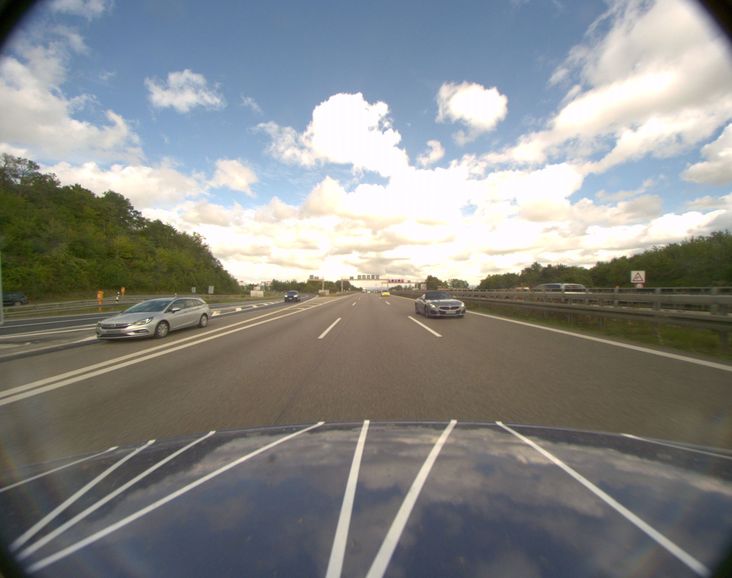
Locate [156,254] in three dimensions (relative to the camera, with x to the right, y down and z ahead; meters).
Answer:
(-52.77, -9.27, 64.44)

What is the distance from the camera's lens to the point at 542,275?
242 feet

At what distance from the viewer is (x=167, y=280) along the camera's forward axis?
57.3m

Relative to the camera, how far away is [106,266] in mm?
44479

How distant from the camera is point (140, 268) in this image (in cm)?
5202

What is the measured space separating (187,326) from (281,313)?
9.38 meters

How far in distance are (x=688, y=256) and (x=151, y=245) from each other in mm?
132292

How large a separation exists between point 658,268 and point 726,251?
42.4 ft

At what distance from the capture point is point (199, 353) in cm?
725

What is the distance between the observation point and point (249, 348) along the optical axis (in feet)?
25.1

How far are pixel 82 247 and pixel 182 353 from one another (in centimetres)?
5317

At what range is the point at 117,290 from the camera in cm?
4385

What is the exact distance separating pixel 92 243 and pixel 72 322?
39278mm

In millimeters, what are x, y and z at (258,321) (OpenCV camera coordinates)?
(-6159, 1692, 14487)

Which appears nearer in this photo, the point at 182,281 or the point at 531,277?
the point at 182,281

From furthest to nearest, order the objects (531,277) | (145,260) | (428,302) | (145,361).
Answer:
(531,277)
(145,260)
(428,302)
(145,361)

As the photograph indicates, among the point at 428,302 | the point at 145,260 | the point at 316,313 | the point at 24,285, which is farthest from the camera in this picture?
the point at 145,260

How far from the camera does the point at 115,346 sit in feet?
29.1

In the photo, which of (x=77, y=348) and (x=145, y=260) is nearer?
(x=77, y=348)

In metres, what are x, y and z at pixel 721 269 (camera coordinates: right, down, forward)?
(74.34, -4.75, 53.91)

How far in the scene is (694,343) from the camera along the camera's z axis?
6.25m

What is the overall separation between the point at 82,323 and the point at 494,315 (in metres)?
24.7

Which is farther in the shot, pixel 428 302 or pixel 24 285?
pixel 24 285
